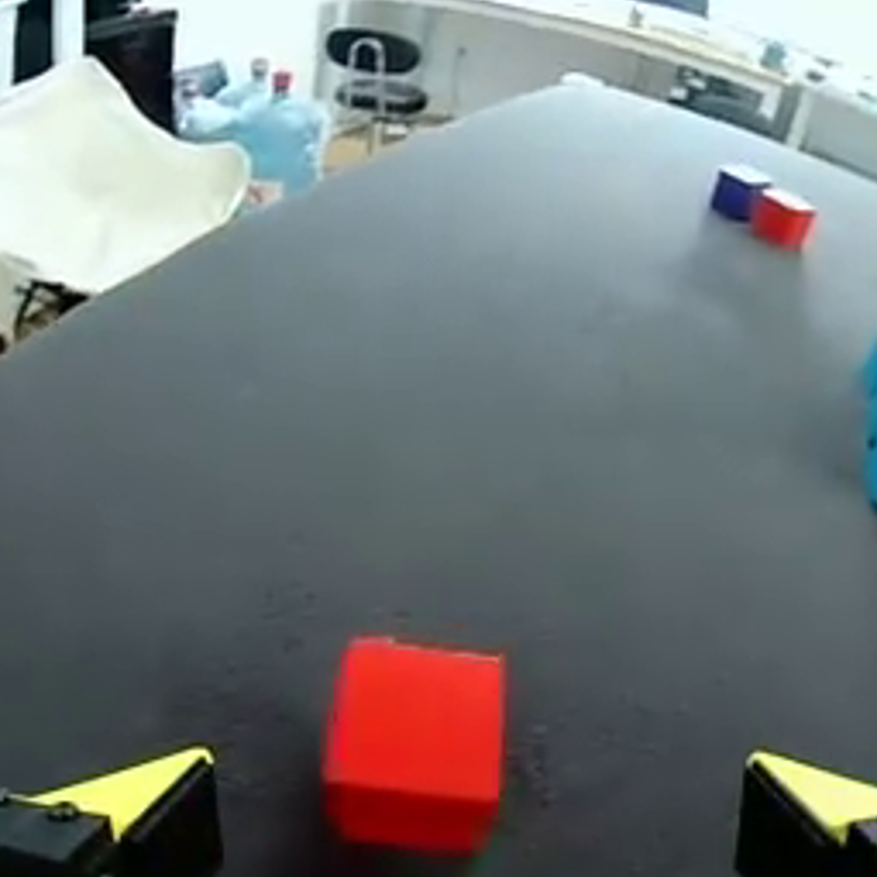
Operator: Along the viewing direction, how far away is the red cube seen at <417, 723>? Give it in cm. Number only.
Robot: 12.6
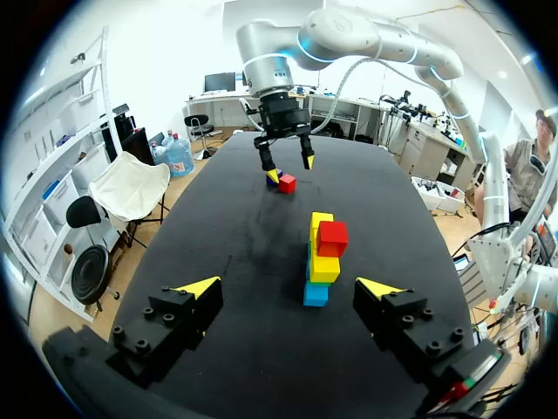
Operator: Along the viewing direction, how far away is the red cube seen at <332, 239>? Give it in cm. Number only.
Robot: 19.4
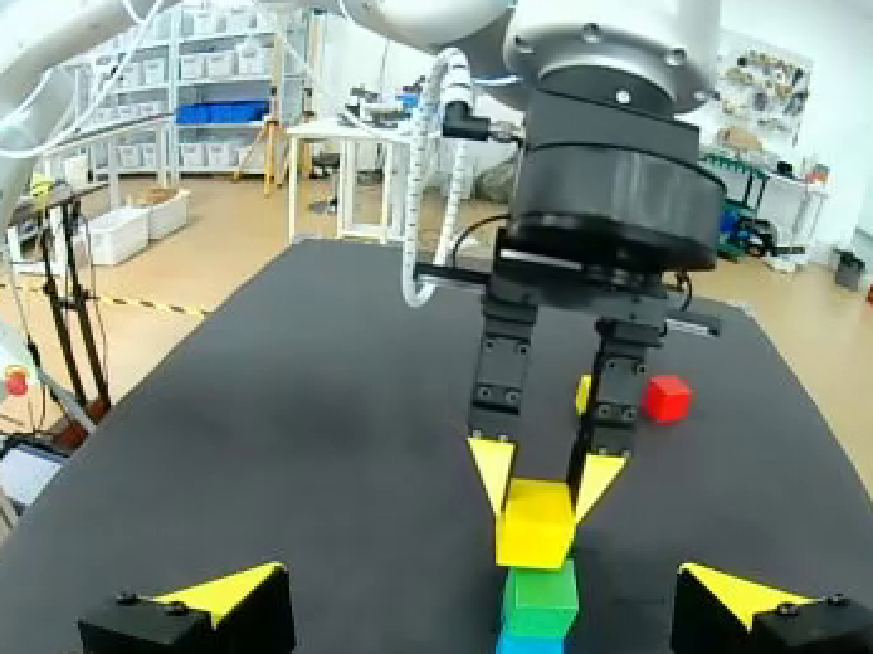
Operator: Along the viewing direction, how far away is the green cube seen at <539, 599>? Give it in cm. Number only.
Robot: 22.8
